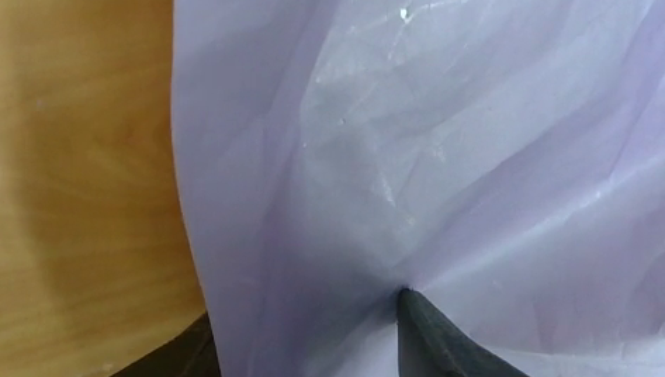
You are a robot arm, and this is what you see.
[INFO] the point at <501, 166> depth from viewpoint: 16.4 cm.
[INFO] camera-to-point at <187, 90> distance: 13.4 cm.
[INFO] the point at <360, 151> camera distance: 14.7 cm.
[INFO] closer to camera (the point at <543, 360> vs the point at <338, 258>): The point at <338, 258>.
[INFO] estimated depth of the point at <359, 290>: 15.7 cm.
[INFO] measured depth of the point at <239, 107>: 13.8 cm.
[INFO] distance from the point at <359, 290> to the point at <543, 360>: 7.4 cm.
